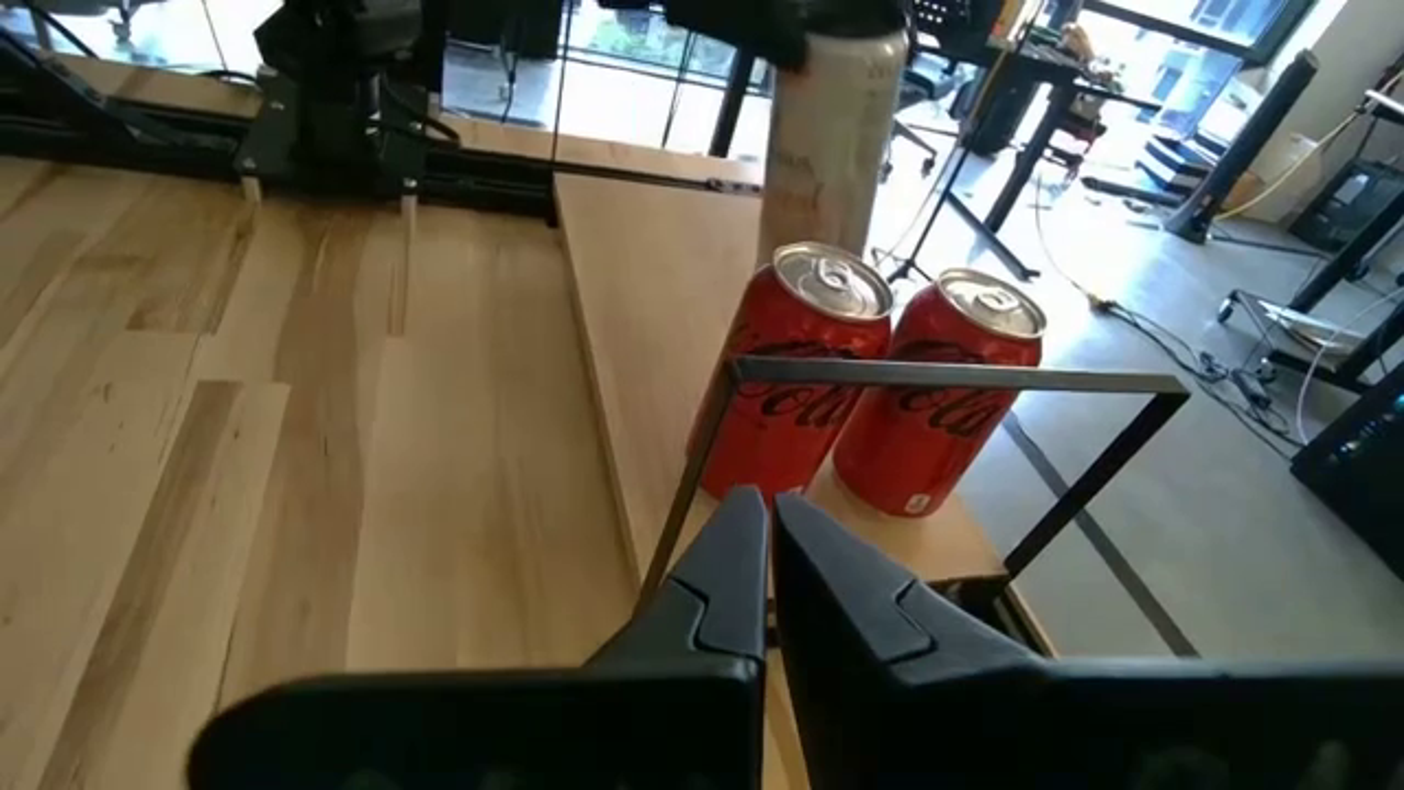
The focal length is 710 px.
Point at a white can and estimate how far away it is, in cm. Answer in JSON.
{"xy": [836, 97], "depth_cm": 28.9}
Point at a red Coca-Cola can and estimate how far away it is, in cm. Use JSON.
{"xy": [817, 303], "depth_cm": 27.4}
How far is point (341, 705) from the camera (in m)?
0.03
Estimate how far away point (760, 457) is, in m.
0.32
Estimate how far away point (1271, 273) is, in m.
3.96
